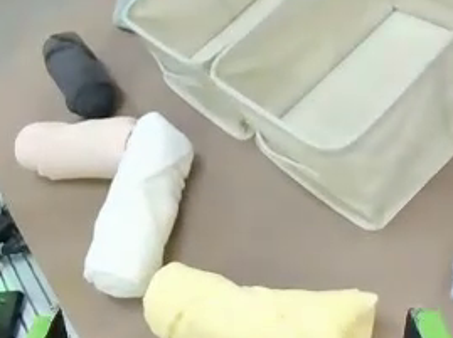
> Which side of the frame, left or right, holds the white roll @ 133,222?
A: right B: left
B
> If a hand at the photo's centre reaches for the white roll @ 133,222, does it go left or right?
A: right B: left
B
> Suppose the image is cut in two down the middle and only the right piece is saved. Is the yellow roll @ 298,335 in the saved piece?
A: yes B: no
A
